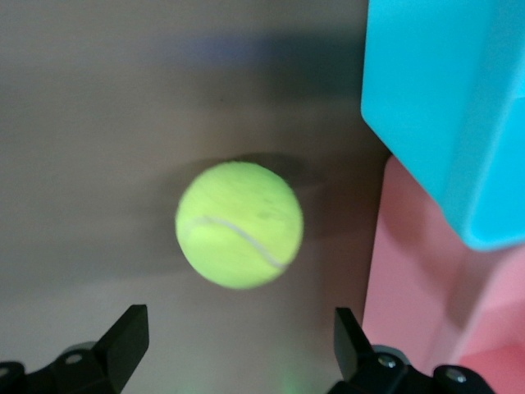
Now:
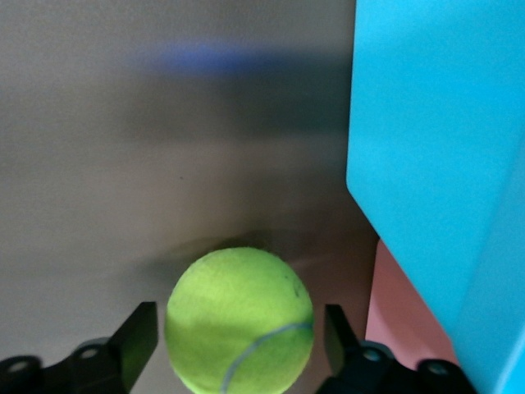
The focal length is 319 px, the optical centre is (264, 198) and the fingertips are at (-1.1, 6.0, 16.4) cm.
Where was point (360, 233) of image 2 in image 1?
[369, 155]
